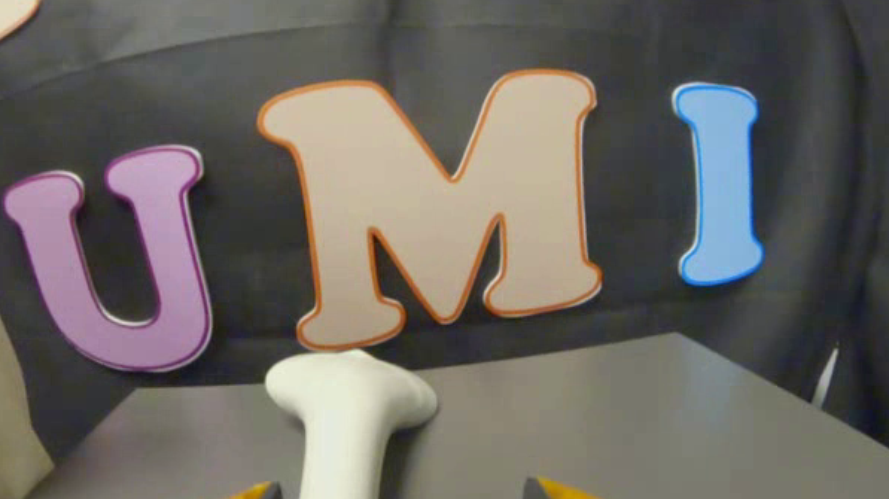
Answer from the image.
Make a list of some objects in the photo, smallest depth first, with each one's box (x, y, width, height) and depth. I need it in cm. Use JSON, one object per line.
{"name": "purple letter U", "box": [3, 146, 208, 226], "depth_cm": 47.2}
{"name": "beige letter M", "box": [258, 70, 344, 280], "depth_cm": 48.9}
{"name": "blue letter I", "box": [673, 83, 91, 203], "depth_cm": 54.4}

